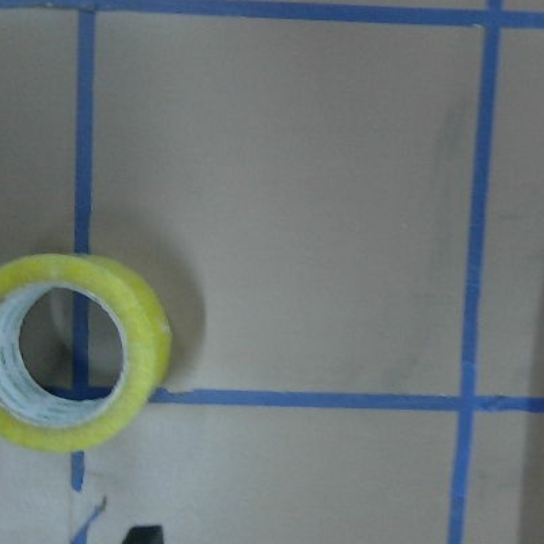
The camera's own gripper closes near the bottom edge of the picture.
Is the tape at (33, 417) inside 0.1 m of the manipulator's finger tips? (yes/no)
no
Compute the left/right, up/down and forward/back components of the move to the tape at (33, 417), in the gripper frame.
left by 0.164 m, down by 0.021 m and forward by 0.185 m
